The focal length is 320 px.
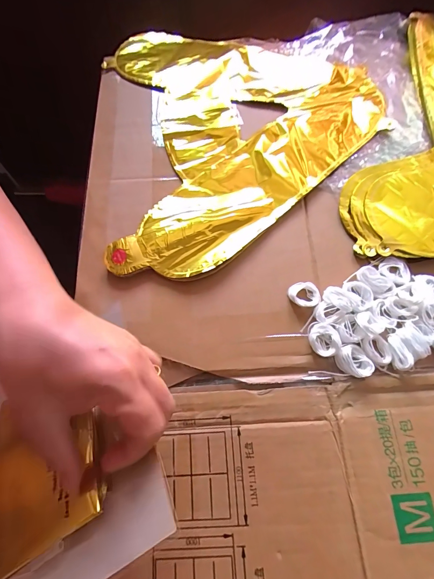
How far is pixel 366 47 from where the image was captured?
0.494 meters

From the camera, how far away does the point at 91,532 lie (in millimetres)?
188

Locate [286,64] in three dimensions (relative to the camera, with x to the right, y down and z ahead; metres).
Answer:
(0.102, -0.332, 0.480)

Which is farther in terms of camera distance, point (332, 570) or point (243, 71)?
point (243, 71)

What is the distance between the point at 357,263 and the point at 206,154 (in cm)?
22.2

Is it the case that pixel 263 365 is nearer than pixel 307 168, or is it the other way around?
pixel 263 365

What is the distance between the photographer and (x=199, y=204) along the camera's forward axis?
358 mm

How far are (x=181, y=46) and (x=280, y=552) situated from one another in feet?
2.064

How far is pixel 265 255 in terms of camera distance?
1.113 ft

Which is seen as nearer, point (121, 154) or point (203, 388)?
point (203, 388)

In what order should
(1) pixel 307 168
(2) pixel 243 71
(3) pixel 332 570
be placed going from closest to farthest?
(3) pixel 332 570
(1) pixel 307 168
(2) pixel 243 71

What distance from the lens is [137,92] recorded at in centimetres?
44.8

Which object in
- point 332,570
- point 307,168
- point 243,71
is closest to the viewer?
point 332,570

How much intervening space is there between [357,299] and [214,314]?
140 millimetres

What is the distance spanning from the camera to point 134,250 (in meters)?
0.331

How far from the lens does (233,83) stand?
44.6 cm

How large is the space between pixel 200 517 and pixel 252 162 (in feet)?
1.205

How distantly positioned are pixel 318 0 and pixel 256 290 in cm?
83.9

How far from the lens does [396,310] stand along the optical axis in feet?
1.028

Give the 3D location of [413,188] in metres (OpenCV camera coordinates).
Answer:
(0.225, -0.115, 0.373)

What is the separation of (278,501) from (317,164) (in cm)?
35.6

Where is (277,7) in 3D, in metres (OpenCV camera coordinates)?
(0.142, -0.664, 0.766)

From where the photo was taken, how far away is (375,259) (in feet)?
1.117
